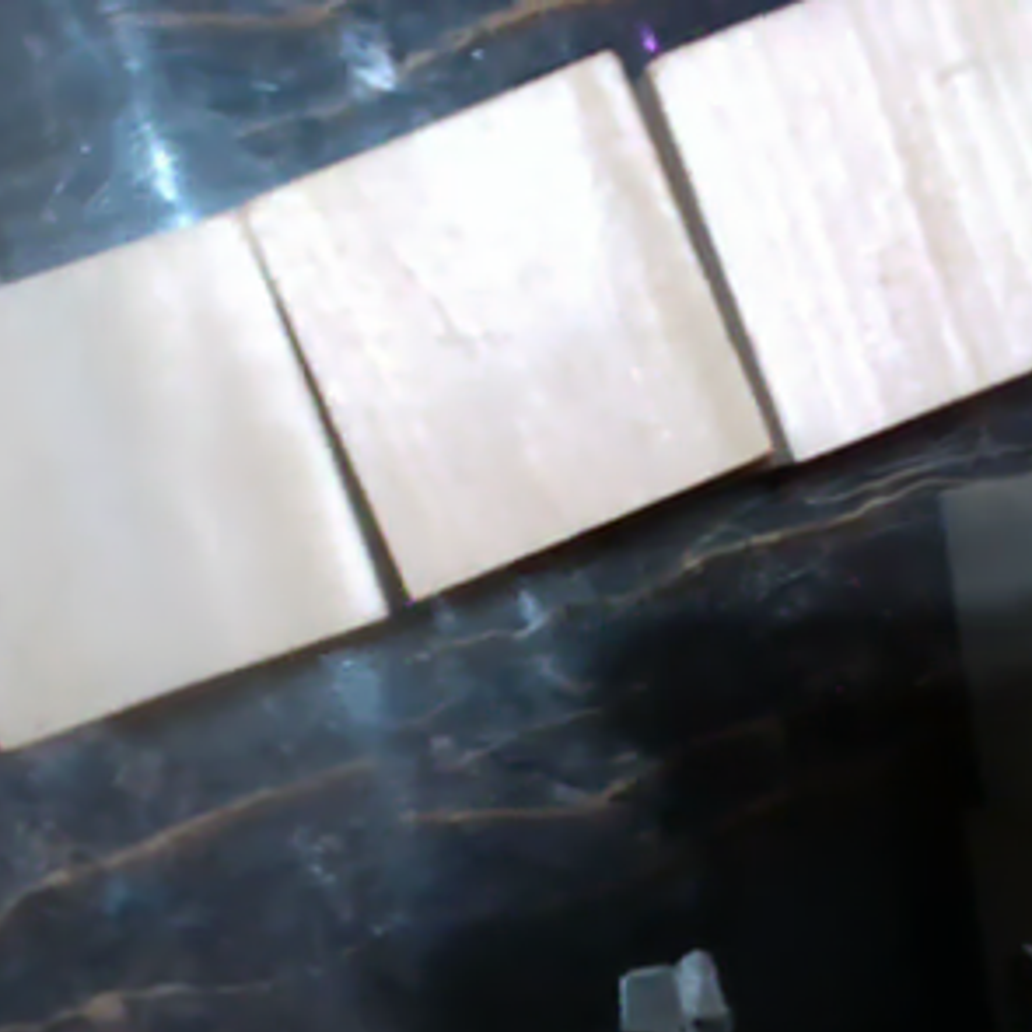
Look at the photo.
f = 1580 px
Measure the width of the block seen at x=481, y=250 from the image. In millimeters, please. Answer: 56 millimeters
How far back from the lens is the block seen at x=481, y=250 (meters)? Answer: 0.223 meters
